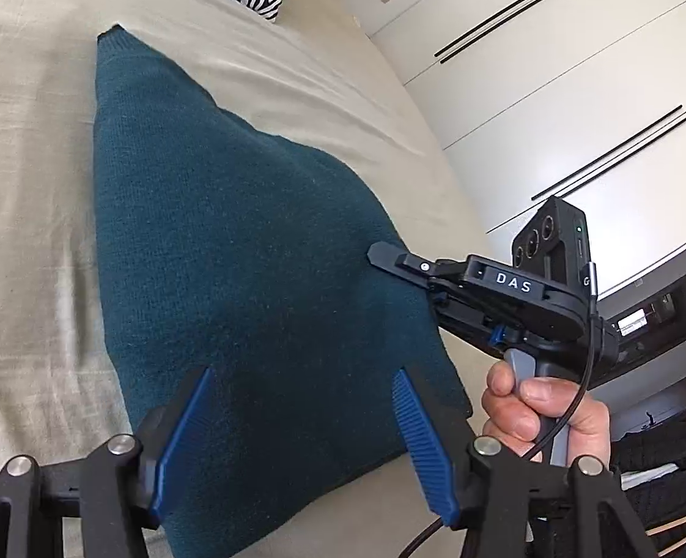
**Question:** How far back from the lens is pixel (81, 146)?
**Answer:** 15.6 cm

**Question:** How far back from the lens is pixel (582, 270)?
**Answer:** 20.2 cm

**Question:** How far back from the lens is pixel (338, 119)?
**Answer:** 47.8 cm

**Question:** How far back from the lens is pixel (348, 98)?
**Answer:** 56.6 cm

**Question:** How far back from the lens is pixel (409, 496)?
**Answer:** 25.7 cm

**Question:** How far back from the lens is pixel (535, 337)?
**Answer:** 20.7 cm

